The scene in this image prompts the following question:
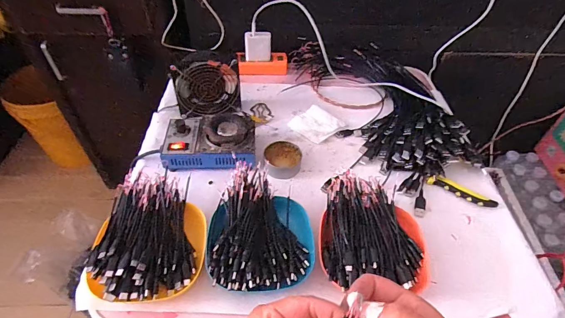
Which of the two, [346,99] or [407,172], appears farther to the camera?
[346,99]

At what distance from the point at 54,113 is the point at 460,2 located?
3.993 feet

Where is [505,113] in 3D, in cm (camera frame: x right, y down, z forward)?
(61.2, -12.4, 90.9)

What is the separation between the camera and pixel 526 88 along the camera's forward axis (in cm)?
84.4

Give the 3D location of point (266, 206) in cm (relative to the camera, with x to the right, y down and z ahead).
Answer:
(-2.2, 6.7, 46.2)

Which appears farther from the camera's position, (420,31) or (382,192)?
(420,31)

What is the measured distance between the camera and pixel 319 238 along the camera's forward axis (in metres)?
0.44

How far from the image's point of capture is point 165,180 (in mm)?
482

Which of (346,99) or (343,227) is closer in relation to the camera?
(343,227)

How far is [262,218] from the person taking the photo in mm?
446

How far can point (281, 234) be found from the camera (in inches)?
17.41

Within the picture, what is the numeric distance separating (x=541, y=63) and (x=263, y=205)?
2.555 feet

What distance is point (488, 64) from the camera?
834mm

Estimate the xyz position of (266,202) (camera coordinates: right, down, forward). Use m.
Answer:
(-0.022, 0.061, 0.467)

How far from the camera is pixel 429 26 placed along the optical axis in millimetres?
714

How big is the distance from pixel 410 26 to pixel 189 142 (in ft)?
1.77

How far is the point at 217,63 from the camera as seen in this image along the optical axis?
620mm

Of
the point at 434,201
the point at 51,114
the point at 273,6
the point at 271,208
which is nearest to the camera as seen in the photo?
the point at 271,208

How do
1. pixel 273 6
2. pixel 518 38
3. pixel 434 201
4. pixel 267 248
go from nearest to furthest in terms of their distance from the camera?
pixel 267 248 < pixel 434 201 < pixel 273 6 < pixel 518 38

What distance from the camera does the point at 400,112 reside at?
0.63 metres

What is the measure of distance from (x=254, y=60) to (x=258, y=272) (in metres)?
0.51

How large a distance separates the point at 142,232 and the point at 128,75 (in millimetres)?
596

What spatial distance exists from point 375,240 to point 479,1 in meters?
0.55
